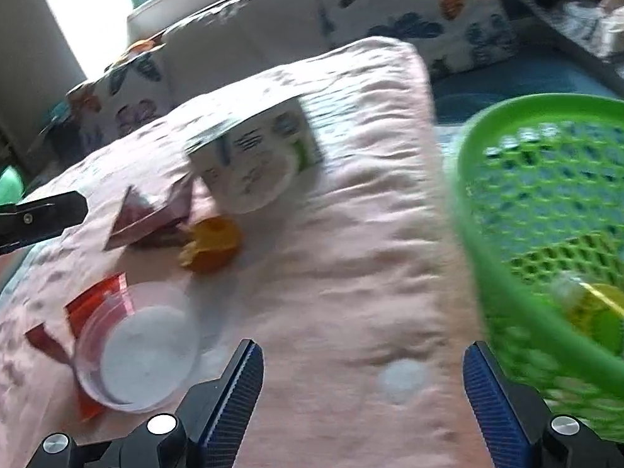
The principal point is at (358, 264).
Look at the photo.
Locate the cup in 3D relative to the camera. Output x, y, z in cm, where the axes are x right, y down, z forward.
(-14.9, 7.2, 22.2)

